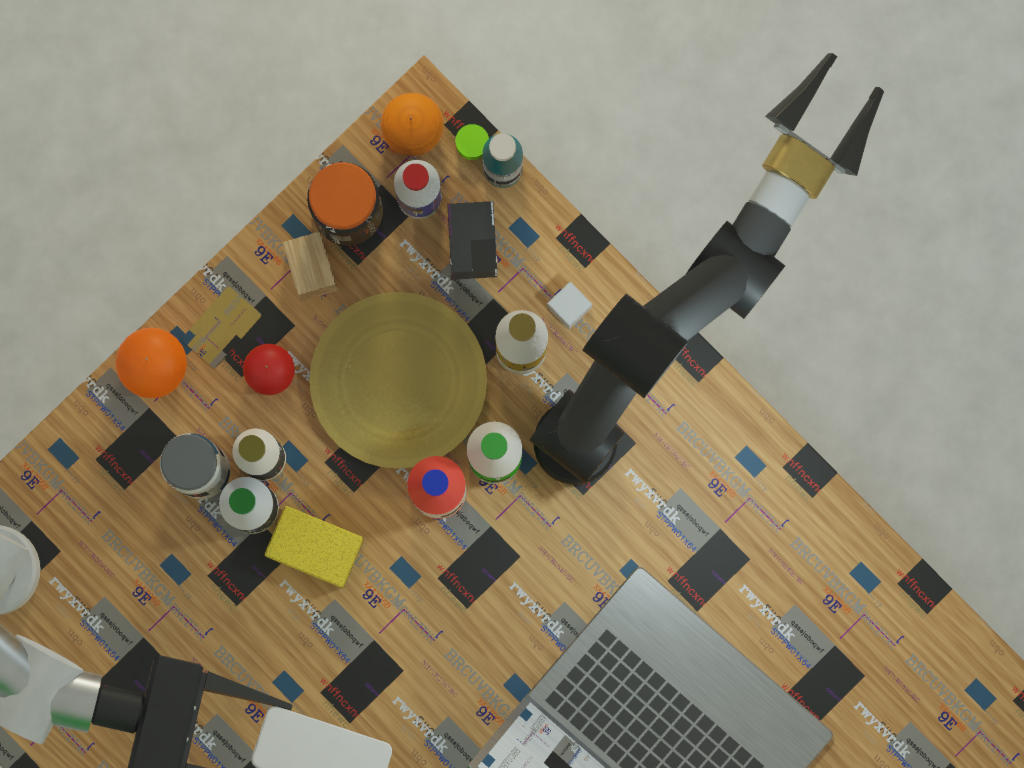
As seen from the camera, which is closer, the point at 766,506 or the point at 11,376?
the point at 766,506

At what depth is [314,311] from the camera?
336.8 cm

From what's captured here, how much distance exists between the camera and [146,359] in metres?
3.275

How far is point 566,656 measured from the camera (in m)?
3.316

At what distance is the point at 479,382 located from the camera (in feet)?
10.976

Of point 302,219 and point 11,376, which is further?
point 11,376

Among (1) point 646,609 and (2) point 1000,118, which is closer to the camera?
(1) point 646,609

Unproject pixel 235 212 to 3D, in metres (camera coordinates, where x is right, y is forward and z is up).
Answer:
(-0.412, 4.196, 0.255)

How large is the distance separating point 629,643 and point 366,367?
1.483ft

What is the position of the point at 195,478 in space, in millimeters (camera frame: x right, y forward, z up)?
(-360, 3203, -107)

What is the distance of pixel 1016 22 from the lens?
4226 millimetres

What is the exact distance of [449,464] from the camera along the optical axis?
3234 mm

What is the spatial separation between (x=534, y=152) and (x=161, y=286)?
58.9 cm

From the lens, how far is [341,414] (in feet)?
10.975

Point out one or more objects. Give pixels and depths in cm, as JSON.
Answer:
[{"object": "phone", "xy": [314, 744], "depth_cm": 301.4}, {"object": "bottle", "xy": [259, 454], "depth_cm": 318.7}]

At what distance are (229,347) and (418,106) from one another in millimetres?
365

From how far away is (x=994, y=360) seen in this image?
164.41 inches

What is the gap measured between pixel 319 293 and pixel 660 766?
0.688 m
